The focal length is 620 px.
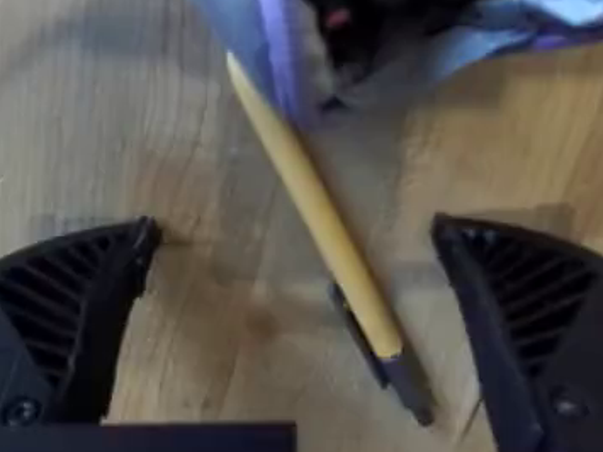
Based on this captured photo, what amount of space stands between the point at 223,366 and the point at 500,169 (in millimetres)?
116

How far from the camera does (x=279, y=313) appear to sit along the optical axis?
0.707 ft

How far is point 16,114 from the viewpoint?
19.1 cm

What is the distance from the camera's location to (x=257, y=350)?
22.0cm

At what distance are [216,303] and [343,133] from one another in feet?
0.238

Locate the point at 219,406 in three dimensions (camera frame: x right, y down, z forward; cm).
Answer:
(-3.0, 6.6, 22.8)

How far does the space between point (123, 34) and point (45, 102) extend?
0.033m

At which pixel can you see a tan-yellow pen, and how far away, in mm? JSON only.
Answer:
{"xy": [316, 209], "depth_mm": 198}

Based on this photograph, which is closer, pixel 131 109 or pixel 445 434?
pixel 131 109

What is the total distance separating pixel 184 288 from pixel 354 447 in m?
0.089

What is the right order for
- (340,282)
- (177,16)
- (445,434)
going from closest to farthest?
(177,16), (340,282), (445,434)

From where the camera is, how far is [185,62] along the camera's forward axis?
18.6 centimetres

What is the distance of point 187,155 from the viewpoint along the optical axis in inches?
7.70

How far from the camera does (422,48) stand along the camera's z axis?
0.141 metres

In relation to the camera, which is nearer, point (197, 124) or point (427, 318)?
point (197, 124)

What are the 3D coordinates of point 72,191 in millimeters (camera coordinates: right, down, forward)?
(-74, -11, 199)

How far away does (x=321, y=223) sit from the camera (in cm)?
20.0

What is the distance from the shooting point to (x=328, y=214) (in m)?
0.200
